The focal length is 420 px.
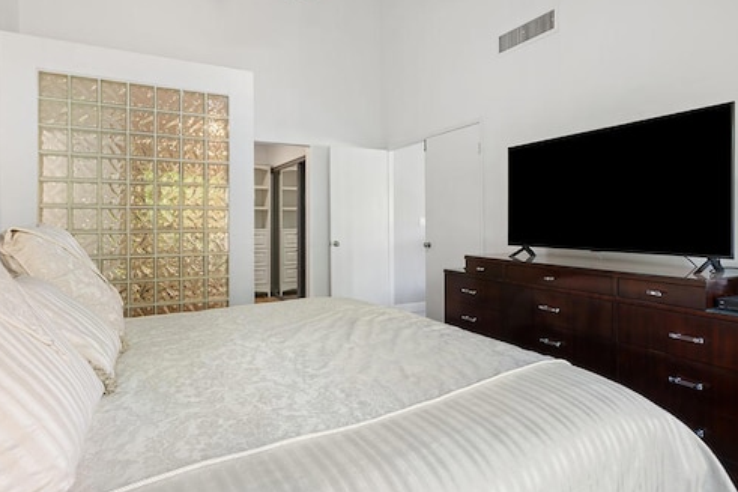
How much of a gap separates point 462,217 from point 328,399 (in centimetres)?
325

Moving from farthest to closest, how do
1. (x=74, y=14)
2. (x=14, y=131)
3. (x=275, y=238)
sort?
(x=275, y=238), (x=74, y=14), (x=14, y=131)

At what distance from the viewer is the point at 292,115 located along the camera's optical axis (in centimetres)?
440

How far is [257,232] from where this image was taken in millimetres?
6319

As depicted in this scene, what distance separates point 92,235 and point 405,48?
3.63m

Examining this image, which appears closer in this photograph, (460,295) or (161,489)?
(161,489)

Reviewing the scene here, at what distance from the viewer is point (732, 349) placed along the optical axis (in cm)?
182

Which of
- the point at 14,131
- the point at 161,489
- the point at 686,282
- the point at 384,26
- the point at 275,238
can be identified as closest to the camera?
the point at 161,489

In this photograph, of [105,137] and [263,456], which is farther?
[105,137]

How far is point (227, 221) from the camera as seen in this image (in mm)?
3389

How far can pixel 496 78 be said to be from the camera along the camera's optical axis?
3583 mm

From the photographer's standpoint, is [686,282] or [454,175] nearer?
[686,282]

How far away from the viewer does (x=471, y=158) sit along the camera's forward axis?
3870 millimetres

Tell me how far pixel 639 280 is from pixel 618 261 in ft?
2.25

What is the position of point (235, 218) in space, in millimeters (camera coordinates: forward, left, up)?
(3401, 1136, 233)

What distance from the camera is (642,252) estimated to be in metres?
2.38

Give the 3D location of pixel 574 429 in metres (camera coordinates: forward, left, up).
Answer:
(0.94, -0.43, -0.38)

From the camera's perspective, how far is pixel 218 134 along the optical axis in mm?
3327

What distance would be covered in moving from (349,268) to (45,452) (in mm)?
4142

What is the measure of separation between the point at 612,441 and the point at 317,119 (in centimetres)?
420

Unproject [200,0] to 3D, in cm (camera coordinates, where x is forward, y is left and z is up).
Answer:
(373, 161, 234)

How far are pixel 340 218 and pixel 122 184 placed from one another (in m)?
2.28

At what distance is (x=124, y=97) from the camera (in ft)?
9.64
